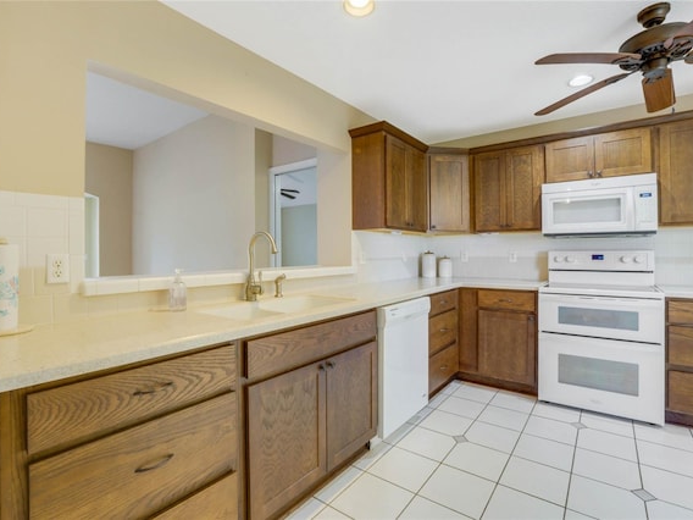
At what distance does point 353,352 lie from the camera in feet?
5.86

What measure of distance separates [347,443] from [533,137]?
297 centimetres

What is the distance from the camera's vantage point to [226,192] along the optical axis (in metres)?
3.73

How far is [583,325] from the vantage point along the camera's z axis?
2.46 meters

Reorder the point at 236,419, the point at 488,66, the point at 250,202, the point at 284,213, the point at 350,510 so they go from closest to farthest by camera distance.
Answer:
the point at 236,419, the point at 350,510, the point at 488,66, the point at 250,202, the point at 284,213

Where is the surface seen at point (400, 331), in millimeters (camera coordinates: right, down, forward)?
(346, 452, 2130)

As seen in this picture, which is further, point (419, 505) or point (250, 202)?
point (250, 202)

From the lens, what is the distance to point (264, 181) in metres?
3.59

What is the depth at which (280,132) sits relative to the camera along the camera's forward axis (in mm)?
2277

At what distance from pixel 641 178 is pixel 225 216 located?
3.73 m

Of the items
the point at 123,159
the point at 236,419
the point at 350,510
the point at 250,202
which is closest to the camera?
the point at 236,419

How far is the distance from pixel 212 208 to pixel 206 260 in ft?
1.98

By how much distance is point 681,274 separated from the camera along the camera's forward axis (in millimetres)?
2580

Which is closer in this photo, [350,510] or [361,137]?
[350,510]

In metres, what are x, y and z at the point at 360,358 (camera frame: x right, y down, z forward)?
(0.08, 0.53, 1.84)

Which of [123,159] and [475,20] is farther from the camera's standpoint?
[123,159]

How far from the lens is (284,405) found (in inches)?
56.0

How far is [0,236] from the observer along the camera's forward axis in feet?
4.01

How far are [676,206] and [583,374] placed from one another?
1.39m

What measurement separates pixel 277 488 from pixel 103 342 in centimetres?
90

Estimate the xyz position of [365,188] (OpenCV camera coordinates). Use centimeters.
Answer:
(15, -57, 269)

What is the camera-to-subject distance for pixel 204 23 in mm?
1775

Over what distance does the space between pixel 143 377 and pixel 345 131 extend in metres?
2.30
